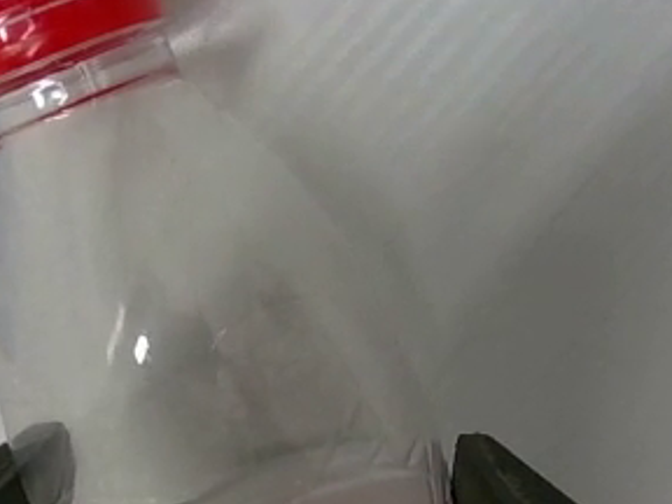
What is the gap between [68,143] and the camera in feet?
0.359

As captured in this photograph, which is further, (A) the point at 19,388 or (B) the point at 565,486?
(B) the point at 565,486

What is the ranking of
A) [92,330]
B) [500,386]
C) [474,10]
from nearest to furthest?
[92,330] < [474,10] < [500,386]

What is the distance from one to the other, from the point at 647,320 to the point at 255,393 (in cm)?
8.2

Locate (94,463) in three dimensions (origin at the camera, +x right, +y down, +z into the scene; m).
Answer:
(-0.030, 0.026, 0.110)

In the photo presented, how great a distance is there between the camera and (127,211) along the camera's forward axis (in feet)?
0.358

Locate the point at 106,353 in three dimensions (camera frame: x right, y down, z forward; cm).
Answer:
(-2.7, 1.2, 10.8)

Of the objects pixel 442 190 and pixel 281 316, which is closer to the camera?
pixel 281 316

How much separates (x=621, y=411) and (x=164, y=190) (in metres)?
0.101

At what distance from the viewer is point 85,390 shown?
10.9 centimetres

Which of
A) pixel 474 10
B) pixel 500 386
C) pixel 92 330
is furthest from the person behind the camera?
pixel 500 386

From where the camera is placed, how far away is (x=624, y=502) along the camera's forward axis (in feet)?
0.580

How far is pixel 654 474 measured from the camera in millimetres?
174

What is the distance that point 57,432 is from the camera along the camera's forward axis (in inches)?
4.39

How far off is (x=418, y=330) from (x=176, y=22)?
66 millimetres

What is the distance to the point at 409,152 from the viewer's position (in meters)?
0.153

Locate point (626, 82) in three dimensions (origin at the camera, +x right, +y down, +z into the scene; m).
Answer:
(0.045, -0.026, 0.147)

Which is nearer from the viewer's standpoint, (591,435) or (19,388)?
(19,388)

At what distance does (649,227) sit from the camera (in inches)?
6.12

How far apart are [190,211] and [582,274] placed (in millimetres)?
77

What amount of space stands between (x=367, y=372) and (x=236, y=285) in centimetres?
2.3

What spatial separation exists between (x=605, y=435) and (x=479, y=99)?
68mm

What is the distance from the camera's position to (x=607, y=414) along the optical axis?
169mm
